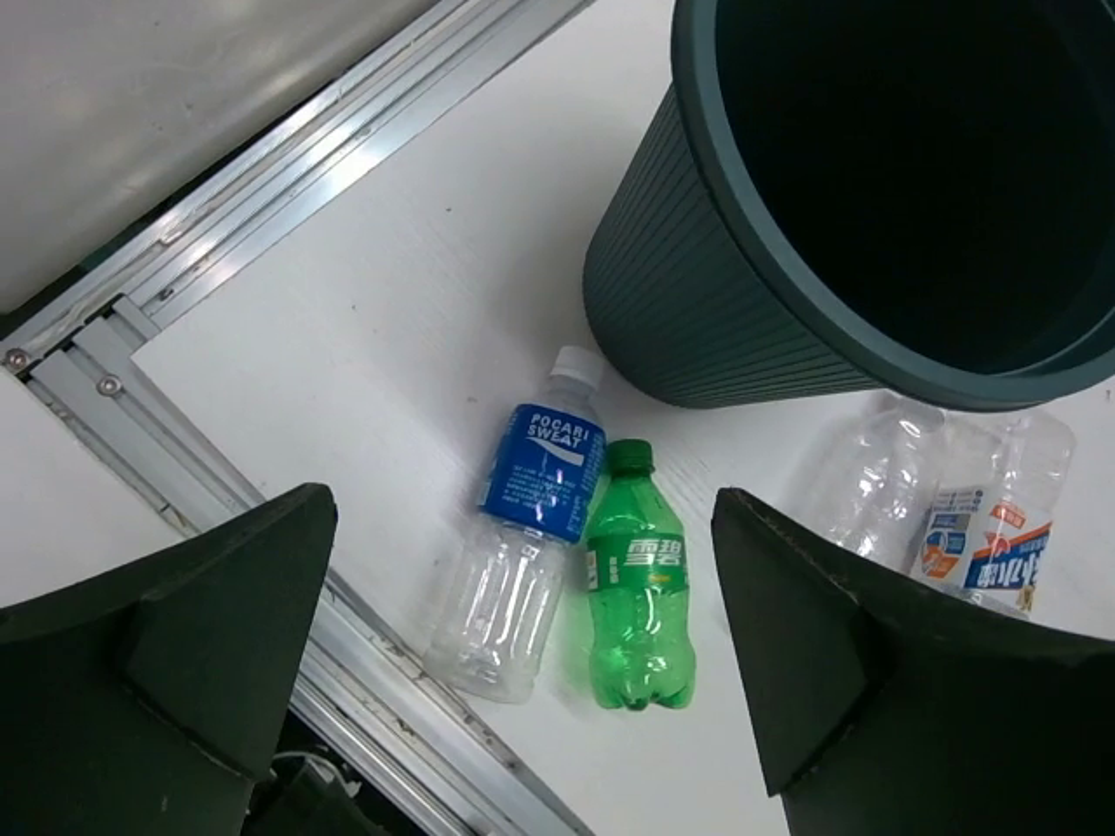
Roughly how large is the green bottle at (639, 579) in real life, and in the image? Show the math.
Actual size ≈ 15.9 cm
Edges: (635, 439), (644, 707)
Apparent size = sqrt((644 - 635)^2 + (707 - 439)^2) = 268 px
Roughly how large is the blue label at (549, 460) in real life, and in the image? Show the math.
Actual size ≈ 6.9 cm
Edges: (527, 527), (566, 413)
Apparent size = sqrt((566 - 527)^2 + (527 - 413)^2) = 120 px
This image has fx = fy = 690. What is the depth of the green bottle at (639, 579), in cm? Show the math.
Depth = focal length * actual size / apparent size = 690 * 15.9 / 268 = 40.9 cm
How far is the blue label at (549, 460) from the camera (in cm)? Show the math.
Depth = focal length * actual size / apparent size = 690 * 6.9 / 120 = 39.7 cm
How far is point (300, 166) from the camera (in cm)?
44.3
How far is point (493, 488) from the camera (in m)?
0.392
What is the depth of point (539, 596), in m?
0.391
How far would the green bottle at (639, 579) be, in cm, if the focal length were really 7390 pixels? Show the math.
Depth = focal length * actual size / apparent size = 7390 * 15.9 / 268 = 438.4 cm
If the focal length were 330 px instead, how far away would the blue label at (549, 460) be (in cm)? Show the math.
Depth = focal length * actual size / apparent size = 330 * 6.9 / 120 = 19.0 cm
